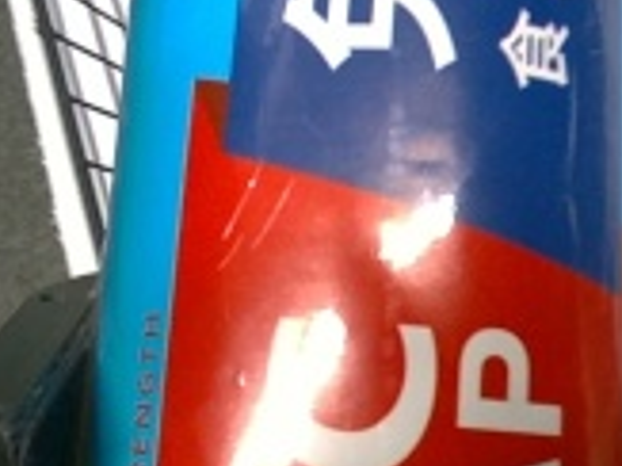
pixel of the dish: not found
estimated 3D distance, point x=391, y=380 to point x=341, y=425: 0.5 cm
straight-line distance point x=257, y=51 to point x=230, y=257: 1.6 cm
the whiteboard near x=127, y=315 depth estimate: whiteboard not found
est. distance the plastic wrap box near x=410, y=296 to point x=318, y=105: 1.6 cm
